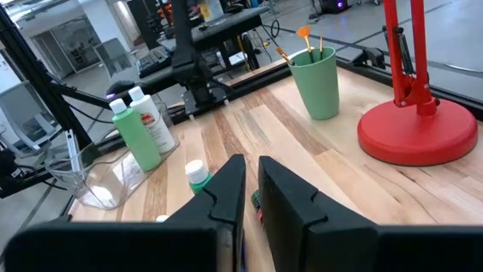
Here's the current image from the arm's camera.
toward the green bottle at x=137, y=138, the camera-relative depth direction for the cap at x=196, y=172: farther
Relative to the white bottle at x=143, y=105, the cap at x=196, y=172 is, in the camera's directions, 13.9 centimeters right, 10.2 centimeters down and 22.1 centimeters back.
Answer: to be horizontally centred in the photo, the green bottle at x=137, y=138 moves right.
